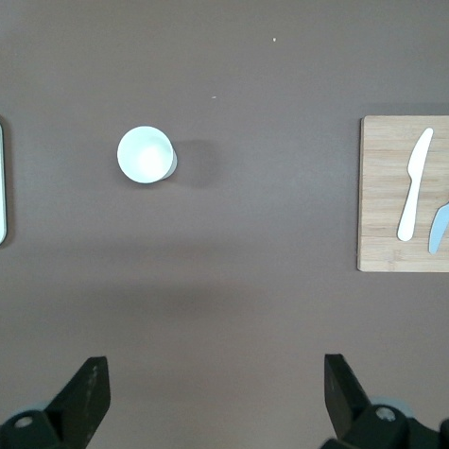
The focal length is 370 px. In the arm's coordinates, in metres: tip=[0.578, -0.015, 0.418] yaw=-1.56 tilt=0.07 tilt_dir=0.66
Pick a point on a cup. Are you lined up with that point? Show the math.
Cup: pixel (146, 156)
Spot straight below the gripper: (243, 250)
Gap right in the image ≈ -0.142 m
Gap up in the image ≈ 0.148 m
Image right, in the arm's axes = (cos(yaw), sin(yaw)) = (cos(-1.56), sin(-1.56)) = (0.011, -1.000)
Image up, in the arm's axes = (-sin(yaw), cos(yaw)) = (1.000, 0.011)
Move = gap right × image right + gap up × image up = -0.142 × (0.011, -1.000) + 0.148 × (1.000, 0.011) = (0.146, 0.144) m
Goal = tip + move = (0.578, -0.015) + (0.146, 0.144) = (0.724, 0.129) m
Distance to move = √(0.146² + 0.144²) = 0.205 m
Lined up (within 0.02 m)? 0.205 ≥ 0.02, so no
